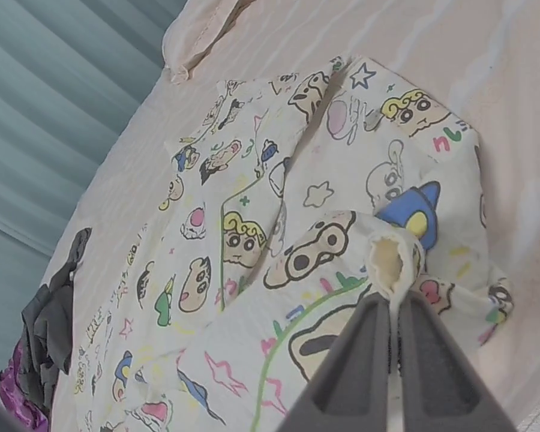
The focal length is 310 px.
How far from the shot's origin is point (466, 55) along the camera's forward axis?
0.506ft

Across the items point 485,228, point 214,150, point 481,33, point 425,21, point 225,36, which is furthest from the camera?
point 225,36

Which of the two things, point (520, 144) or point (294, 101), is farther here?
point (294, 101)

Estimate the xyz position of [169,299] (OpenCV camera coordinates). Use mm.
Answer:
(-100, 83, 322)

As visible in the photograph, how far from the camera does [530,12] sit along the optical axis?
120 millimetres

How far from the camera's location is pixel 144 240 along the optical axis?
1.314 feet

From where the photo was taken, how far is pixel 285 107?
25.4cm

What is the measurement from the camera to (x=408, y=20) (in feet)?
0.700

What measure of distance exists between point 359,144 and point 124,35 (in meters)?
1.667

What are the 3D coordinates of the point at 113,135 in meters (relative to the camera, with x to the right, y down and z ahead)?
(-0.847, -0.377, 1.636)

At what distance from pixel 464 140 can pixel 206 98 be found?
18.84 inches

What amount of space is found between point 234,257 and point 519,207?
19.0cm

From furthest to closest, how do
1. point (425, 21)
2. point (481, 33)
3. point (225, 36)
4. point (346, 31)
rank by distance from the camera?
point (225, 36), point (346, 31), point (425, 21), point (481, 33)

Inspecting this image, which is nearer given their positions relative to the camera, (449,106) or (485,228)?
(485,228)

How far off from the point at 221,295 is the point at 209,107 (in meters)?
0.336

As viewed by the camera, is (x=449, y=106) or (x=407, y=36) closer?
(x=449, y=106)

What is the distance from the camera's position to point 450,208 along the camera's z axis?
0.108m

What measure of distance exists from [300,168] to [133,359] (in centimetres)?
26.9

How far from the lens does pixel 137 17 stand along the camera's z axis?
1.393 m

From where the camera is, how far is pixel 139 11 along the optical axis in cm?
138.3

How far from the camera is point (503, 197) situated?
0.380ft

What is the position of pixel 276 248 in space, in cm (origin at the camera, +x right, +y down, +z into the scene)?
(0.4, 2.3, 23.5)

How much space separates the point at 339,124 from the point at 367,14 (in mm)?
153
